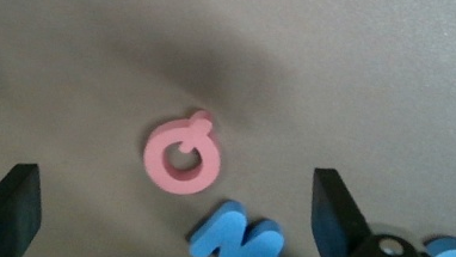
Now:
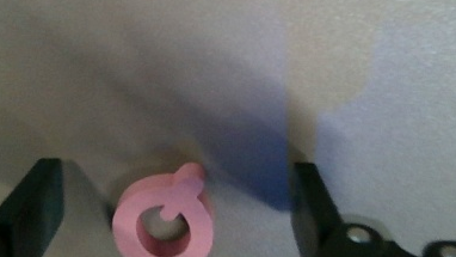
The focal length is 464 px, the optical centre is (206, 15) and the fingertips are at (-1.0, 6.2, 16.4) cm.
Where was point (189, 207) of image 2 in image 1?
[201, 142]
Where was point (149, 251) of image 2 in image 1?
[172, 176]
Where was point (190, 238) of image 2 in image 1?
[202, 166]
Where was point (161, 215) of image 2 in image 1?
[180, 149]
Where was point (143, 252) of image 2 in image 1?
[168, 177]
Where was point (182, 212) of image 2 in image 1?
[196, 146]
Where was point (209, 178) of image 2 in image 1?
[216, 120]
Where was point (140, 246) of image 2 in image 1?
[165, 173]
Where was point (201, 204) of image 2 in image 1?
[210, 140]
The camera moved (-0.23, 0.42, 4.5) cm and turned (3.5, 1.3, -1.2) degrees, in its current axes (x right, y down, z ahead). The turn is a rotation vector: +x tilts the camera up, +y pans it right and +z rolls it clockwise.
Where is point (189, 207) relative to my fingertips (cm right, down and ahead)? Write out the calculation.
Same point in image 1: (201, 142)
Lens distortion: small
With the camera's turn undone = (201, 142) rotated by (-3.5, -1.3, 1.2) degrees = (187, 173)
Disparity in y = 173 - 207 = -34 px
Pixels from centre = 173 - 15 = 158 px
Depth = (focal length * move down - pixels from centre * move ahead) / disparity = (464 * 0.42 - 158 * 4.5) / (-34) = (194.88 - 711) / (-34) = -516.12 / (-34) = 15.2 cm
Right of the camera = (x - centre x) * depth / focal length = (189 - 206) * 15.2 / 464 = -0.6 cm
Down from the camera = (y - centre y) * depth / focal length = (207 - 15) * 15.2 / 464 = 6.3 cm
From the fingertips = (right, down, depth) - fingertips = (-0.6, 6.3, 15.2) - (-1.0, 6.2, 16.4) = (0.4, 0.1, -1.2) cm
Between the fingers? yes
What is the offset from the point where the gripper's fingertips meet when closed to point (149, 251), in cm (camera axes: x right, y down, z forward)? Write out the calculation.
Same point in image 1: (172, 176)
Lens distortion: small
With the camera's turn undone = (172, 176) rotated by (-3.5, -1.3, 1.2) degrees = (157, 208)
Disparity in y = 208 - 251 = -43 px
Pixels from centre = 208 - 15 = 193 px
Depth = (focal length * move down - pixels from centre * move ahead) / disparity = (464 * 0.42 - 193 * 4.5) / (-43) = (194.88 - 868.5) / (-43) = -673.62 / (-43) = 15.7 cm
Right of the camera = (x - centre x) * depth / focal length = (149 - 206) * 15.7 / 464 = -1.9 cm
Down from the camera = (y - centre y) * depth / focal length = (251 - 15) * 15.7 / 464 = 8.0 cm
From the fingertips = (right, down, depth) - fingertips = (-1.9, 8.0, 15.7) - (-1.0, 6.2, 16.4) = (-0.9, 1.8, -0.7) cm
Between the fingers? maybe
